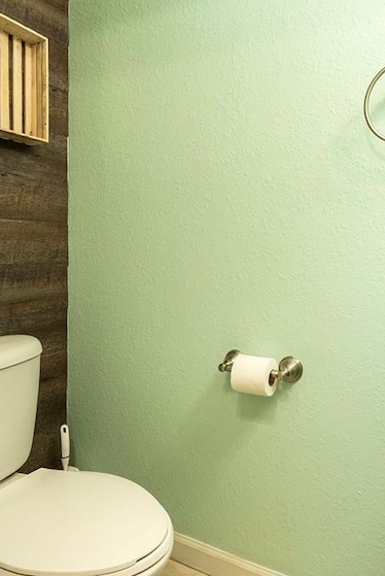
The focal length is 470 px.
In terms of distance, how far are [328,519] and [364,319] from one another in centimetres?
54

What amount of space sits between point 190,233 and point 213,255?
97 mm

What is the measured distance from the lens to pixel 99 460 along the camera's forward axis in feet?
5.31

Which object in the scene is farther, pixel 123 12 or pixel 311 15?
pixel 123 12

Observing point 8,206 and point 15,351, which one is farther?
point 8,206

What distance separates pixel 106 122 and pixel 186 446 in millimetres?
1056

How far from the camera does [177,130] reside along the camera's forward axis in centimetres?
137

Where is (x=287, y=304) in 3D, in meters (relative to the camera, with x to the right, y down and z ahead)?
(0.25, 0.04, 1.26)

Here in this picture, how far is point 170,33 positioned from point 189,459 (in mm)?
1267

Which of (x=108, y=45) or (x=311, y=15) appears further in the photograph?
(x=108, y=45)

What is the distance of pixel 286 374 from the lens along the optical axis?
1237mm

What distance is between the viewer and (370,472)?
1.19 metres

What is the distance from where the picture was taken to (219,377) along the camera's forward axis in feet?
4.49

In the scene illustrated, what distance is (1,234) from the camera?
1340 mm

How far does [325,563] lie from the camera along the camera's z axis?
1.27 meters

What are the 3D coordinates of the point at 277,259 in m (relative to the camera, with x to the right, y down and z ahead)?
(0.22, -0.08, 1.26)

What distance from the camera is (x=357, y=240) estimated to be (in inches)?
45.8

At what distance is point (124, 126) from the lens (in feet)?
4.79

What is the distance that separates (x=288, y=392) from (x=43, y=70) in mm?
1162

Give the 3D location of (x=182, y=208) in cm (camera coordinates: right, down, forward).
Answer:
(-3, -24, 138)

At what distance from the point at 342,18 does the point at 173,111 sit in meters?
0.49
